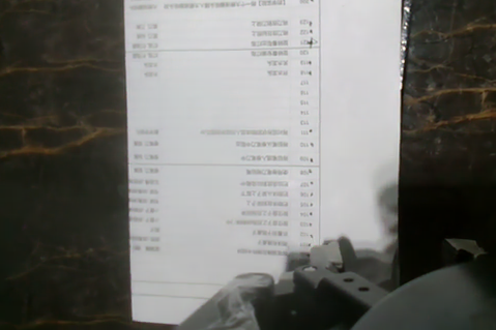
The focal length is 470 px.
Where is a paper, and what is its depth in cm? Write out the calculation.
Pixel: (263, 34)
Edges: (128, 140), (398, 140)
Apparent size = 398 - 128 = 270 px
Real size: about 14.7 cm
Depth = focal length * real size / apparent size = 470 * 14.7 / 270 = 25.6 cm
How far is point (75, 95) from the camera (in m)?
0.266
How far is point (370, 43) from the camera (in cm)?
24.0
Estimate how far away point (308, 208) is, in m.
0.250
